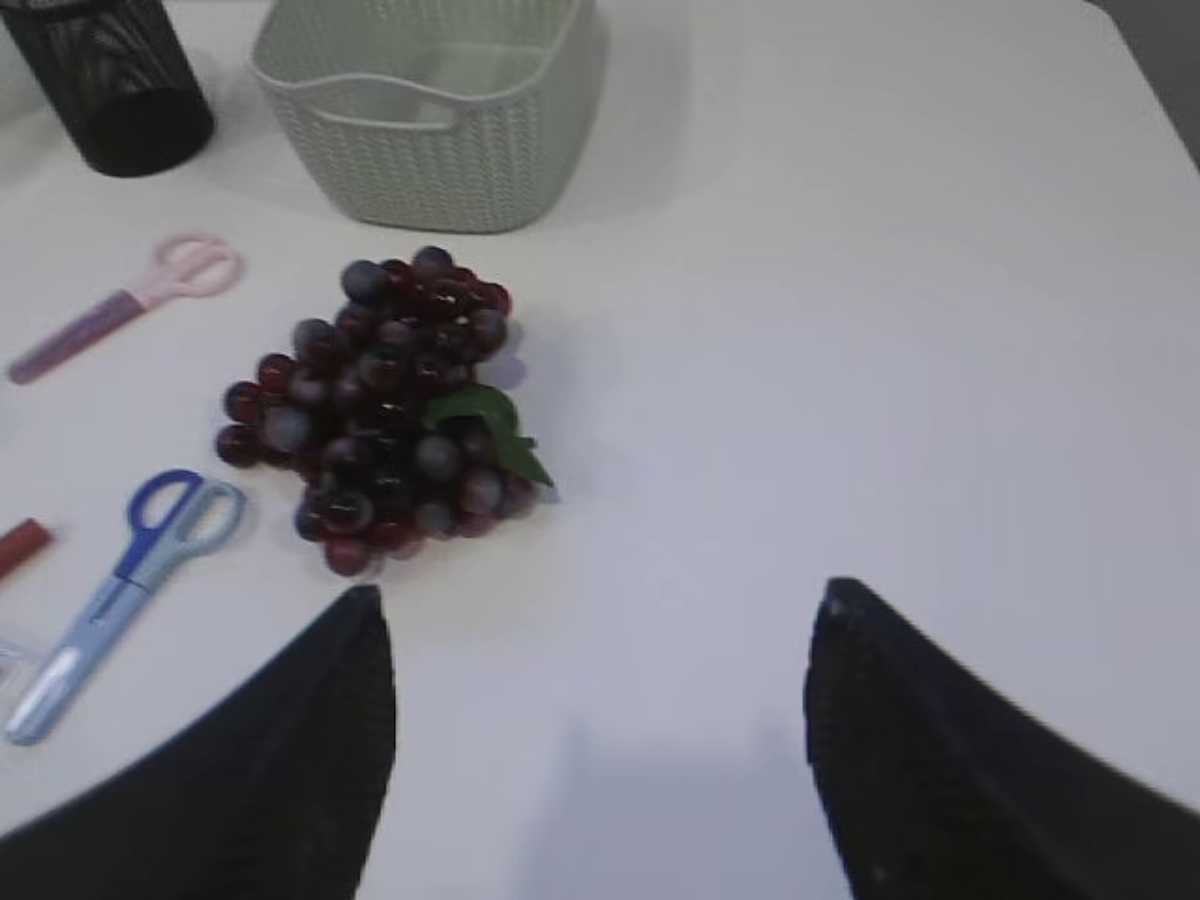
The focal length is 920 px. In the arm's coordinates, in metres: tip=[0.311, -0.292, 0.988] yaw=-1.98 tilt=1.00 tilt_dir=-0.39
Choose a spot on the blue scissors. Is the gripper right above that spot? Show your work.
Blue scissors: at (164, 544)
Spot straight below the gripper: (600, 857)
Error right in the image ≈ -0.178 m
Error up in the image ≈ 0.121 m
Image right, in the arm's axes = (cos(yaw), sin(yaw)) = (cos(-1.98), sin(-1.98)) = (-0.398, -0.917)
Image up, in the arm's axes = (-sin(yaw), cos(yaw)) = (0.917, -0.398)
Move = error right × image right + error up × image up = -0.178 × (-0.398, -0.917) + 0.121 × (0.917, -0.398) = (0.182, 0.115) m
Goal = tip + move = (0.311, -0.292) + (0.182, 0.115) = (0.493, -0.177) m
Length of the move = √(0.182² + 0.115²) = 0.215 m
Lined up (within 0.02 m)? 0.215 ≥ 0.02, so no
